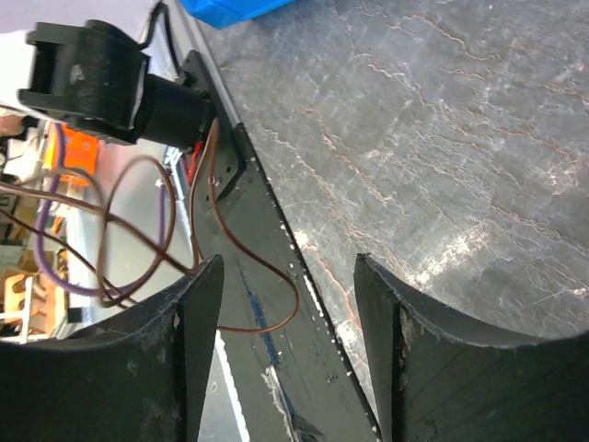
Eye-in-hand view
Do you know how far the fingertips are from the blue bin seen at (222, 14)?
1. 0.538 m 2. 0.260 m 3. 0.061 m 4. 0.125 m
-> 2. 0.260 m
